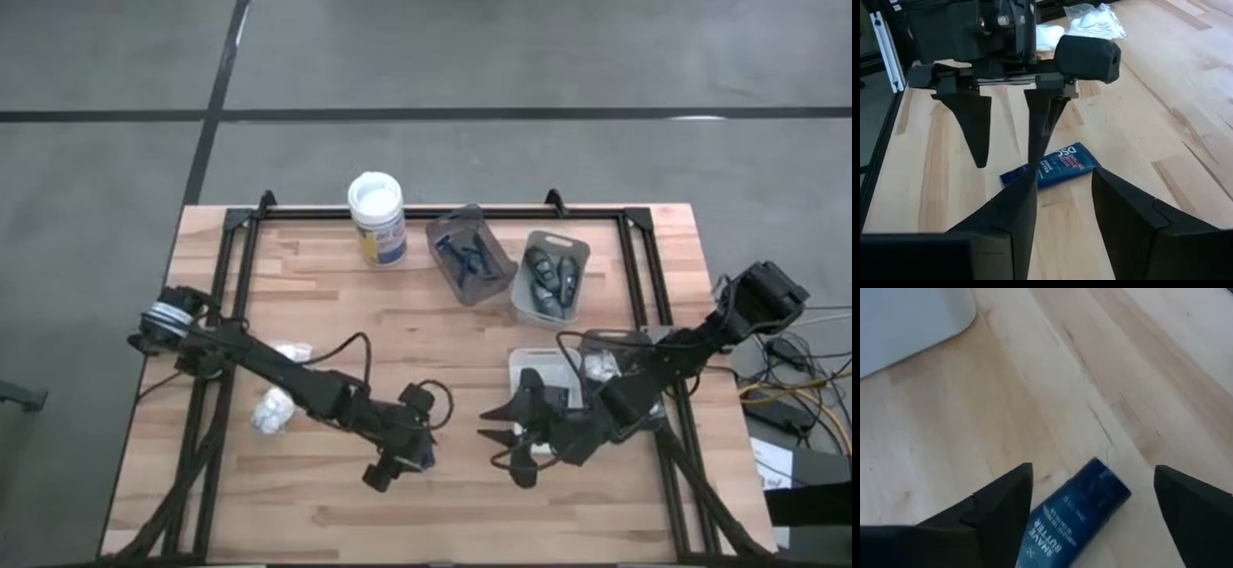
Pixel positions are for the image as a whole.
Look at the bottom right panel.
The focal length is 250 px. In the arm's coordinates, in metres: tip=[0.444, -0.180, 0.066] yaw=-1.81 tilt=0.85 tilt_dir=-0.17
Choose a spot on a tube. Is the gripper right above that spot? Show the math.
Tube: pixel (1073, 514)
Going straight down, the gripper lands at: (1094, 486)
Gap right in the image: about -0.011 m
Gap up in the image: about -0.013 m
Image right, in the arm's axes = (cos(yaw), sin(yaw)) = (cos(-1.81), sin(-1.81)) = (-0.237, -0.972)
Image up, in the arm's axes = (-sin(yaw), cos(yaw)) = (0.972, -0.237)
Move = gap right * image right + gap up * image up = -0.011 * (-0.237, -0.972) + (-0.013) * (0.972, -0.237) = (-0.010, 0.014) m
Goal = tip + move = (0.444, -0.180) + (-0.010, 0.014) = (0.434, -0.166) m
Distance to move = sqrt((-0.010)^2 + 0.014^2) = 0.017 m
Lined up (within 0.02 m)? 0.017 < 0.02, so yes
